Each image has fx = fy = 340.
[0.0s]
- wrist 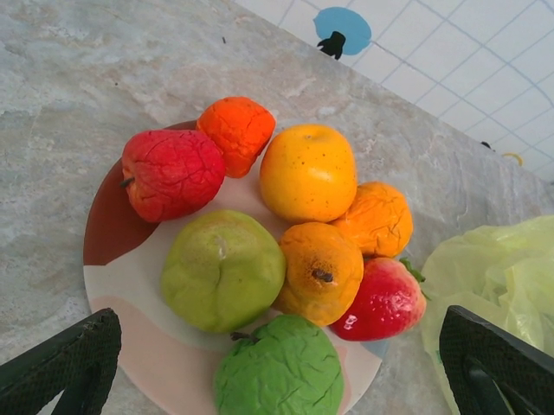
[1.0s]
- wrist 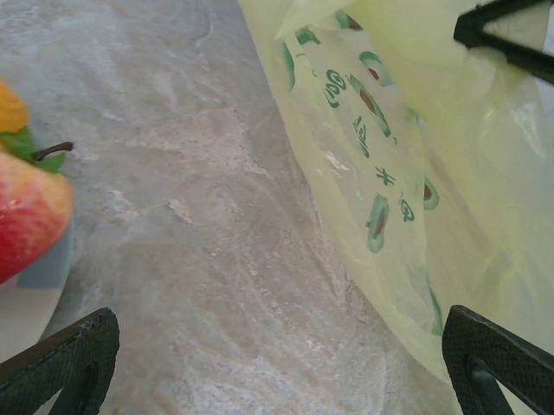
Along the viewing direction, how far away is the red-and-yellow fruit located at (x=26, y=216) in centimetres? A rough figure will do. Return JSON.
{"value_cm": 15}

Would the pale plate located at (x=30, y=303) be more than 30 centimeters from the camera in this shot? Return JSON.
{"value": false}

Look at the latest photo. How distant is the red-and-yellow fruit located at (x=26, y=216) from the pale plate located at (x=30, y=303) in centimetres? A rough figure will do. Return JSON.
{"value_cm": 5}

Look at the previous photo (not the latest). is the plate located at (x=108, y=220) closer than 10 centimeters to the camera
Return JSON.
{"value": false}

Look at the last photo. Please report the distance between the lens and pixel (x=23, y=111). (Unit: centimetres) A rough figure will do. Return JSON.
{"value_cm": 18}

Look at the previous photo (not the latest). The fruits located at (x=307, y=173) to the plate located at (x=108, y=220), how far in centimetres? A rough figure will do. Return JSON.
{"value_cm": 13}

